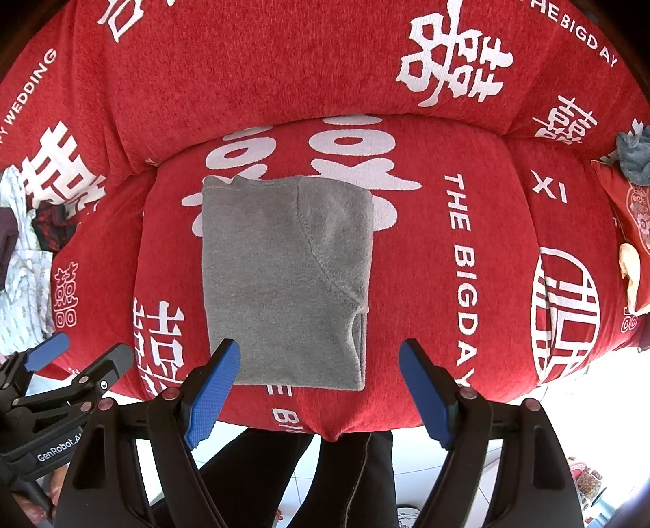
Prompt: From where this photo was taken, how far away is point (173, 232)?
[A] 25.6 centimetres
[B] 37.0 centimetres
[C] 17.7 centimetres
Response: [B] 37.0 centimetres

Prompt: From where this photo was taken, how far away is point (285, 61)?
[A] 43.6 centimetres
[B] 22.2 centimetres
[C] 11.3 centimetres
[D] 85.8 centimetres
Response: [B] 22.2 centimetres

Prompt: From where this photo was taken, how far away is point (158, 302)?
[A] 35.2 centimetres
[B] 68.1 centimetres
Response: [A] 35.2 centimetres

